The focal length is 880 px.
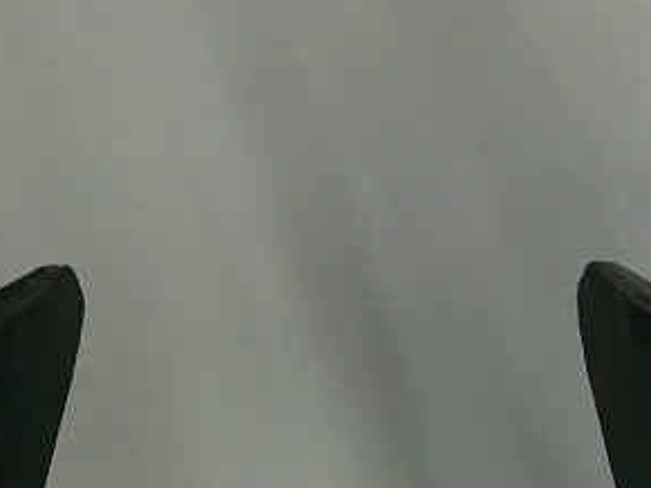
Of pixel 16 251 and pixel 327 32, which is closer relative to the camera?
pixel 327 32

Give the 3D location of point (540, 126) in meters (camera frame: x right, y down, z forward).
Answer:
(0.070, -0.039, 0.284)

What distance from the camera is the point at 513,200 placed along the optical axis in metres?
0.288

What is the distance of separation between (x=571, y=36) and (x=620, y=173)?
4.7 cm

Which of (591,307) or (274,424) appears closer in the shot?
(591,307)

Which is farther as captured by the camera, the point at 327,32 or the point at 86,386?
the point at 86,386

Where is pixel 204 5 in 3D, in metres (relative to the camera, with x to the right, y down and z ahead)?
(-0.045, -0.089, 0.320)

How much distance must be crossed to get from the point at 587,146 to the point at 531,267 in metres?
0.043

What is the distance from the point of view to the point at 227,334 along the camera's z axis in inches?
12.77

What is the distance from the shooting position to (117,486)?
1.123 feet

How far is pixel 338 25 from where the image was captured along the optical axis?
30.4cm

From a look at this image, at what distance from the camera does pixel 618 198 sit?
0.278 m

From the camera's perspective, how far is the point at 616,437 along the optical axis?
133mm

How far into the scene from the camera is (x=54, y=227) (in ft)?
1.137

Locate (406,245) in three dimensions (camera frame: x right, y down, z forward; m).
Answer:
(0.028, 0.000, 0.301)

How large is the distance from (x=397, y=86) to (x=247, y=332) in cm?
10.4

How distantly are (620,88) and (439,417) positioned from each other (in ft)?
0.406

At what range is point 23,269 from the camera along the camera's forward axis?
352mm

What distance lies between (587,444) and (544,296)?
49 millimetres

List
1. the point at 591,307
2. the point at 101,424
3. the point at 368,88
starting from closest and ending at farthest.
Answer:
the point at 591,307
the point at 368,88
the point at 101,424

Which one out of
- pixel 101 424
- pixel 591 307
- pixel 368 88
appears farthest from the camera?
pixel 101 424

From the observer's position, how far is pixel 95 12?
33.6cm

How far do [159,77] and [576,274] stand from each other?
167 mm
